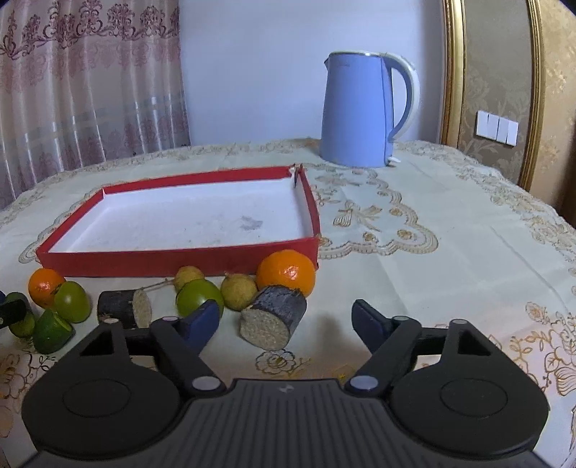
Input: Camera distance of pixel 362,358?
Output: Close to 156 mm.
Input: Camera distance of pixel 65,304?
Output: Close to 163 mm.
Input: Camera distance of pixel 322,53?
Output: Close to 894 mm.
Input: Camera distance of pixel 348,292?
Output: Close to 213 mm.
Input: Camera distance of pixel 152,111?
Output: Close to 1108 mm.
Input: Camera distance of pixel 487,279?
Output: Close to 211 mm.
